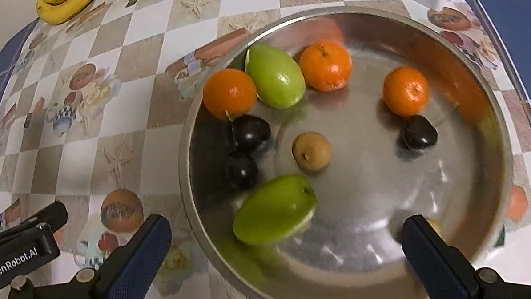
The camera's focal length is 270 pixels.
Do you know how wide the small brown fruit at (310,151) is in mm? 26 mm
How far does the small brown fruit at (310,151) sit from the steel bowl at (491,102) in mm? 143 mm
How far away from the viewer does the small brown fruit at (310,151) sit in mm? 180 mm
